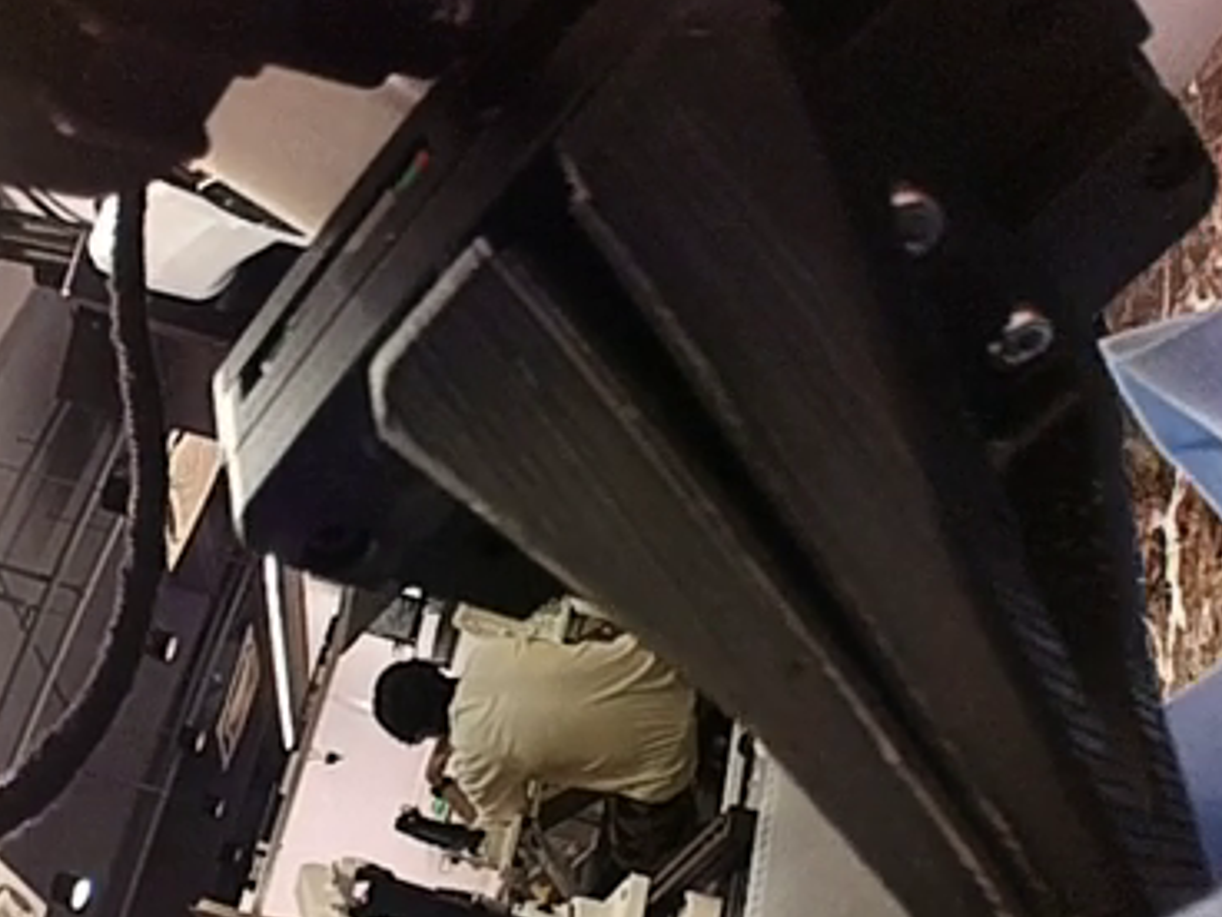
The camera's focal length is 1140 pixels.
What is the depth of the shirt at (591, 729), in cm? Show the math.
Physical size ~ 62.8 cm
Opposite edges: (449, 729), (695, 729)
Size in the image = 695 - 449 = 246 px
Distance from the camera = focal length * physical size / size in the image = 1140 * 62.8 / 246 = 291.0 cm
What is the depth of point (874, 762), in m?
0.07
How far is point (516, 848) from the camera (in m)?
2.98
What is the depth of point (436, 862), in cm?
315.1
